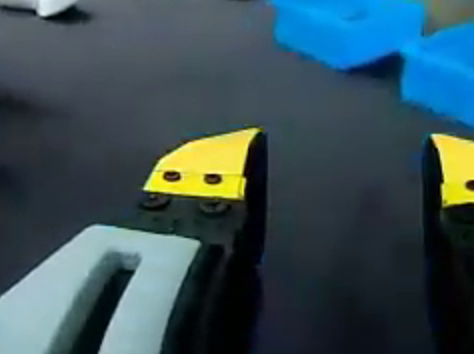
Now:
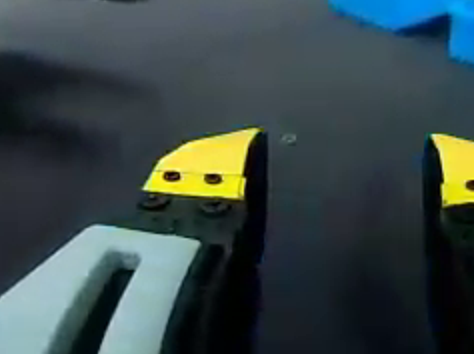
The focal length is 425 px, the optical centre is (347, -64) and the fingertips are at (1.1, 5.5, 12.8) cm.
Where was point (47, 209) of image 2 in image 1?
out of view
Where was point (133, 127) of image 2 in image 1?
[68, 155]
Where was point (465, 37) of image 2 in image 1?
[417, 78]
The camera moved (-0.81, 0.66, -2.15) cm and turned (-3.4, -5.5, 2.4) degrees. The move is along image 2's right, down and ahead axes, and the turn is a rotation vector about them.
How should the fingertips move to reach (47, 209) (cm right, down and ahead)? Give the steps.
Match in image 1: out of view, so can't triangulate
Estimated depth ≈ 13.8 cm
Right of the camera ≈ -15.1 cm
Down from the camera ≈ 13.6 cm
Offset = (right, down, depth) - fingertips = (-15.1, 13.6, 13.8) - (1.1, 5.5, 12.8) = (-16.2, 8.1, 1.0) cm
If I closed now, would that point be between the fingertips? no
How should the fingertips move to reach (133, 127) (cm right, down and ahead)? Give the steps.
Match in image 1: (68, 155)
Lens distortion: too large to triangulate
Estimated depth ≈ 22.9 cm
Right of the camera ≈ -13.9 cm
Down from the camera ≈ 12.3 cm
Offset = (right, down, depth) - fingertips = (-13.9, 12.3, 22.9) - (1.1, 5.5, 12.8) = (-15.0, 6.8, 10.1) cm
If I closed now, would that point be between the fingertips? no
